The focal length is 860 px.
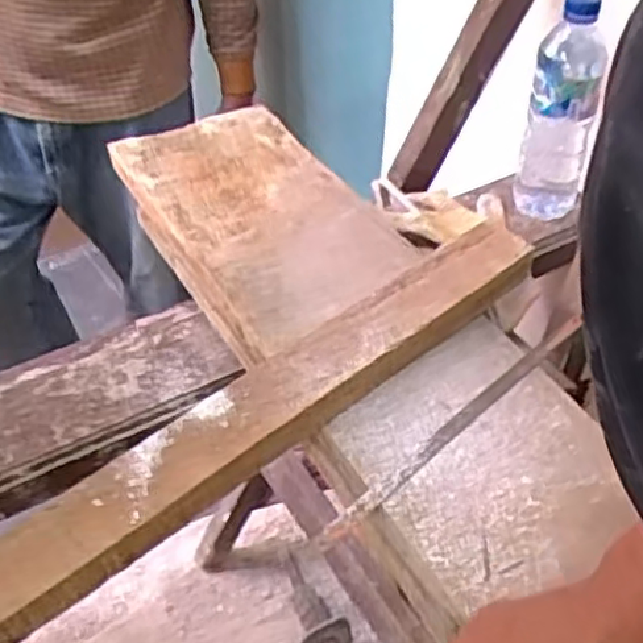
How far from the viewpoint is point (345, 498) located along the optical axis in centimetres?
64.6

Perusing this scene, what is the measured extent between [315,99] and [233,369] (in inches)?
37.55

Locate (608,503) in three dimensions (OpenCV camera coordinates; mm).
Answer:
(195, 124, 577)

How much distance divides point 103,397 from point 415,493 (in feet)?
0.951

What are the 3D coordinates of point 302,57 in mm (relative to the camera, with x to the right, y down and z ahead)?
(-33, -457, 1514)

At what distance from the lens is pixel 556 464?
1.981 ft

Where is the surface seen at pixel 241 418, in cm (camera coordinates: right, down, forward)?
(-5.4, 6.6, 58.9)

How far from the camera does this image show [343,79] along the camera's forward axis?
1.598 meters

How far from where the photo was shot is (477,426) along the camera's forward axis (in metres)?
0.628

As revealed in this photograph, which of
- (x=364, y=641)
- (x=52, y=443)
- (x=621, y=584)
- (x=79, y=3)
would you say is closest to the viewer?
(x=621, y=584)

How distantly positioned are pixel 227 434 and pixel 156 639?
2.932ft

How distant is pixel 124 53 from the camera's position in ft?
4.137

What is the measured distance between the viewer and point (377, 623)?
3.360ft

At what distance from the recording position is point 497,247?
0.722 metres

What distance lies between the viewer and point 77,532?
0.526 metres

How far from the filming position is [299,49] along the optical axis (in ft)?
4.909

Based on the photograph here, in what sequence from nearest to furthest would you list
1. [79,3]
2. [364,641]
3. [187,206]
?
[187,206], [79,3], [364,641]

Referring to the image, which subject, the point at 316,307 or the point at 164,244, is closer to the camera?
the point at 316,307

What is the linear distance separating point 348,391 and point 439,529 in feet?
0.396

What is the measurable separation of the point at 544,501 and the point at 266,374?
21.3 centimetres

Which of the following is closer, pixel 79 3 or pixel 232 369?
pixel 232 369

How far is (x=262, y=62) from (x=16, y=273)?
1.761ft
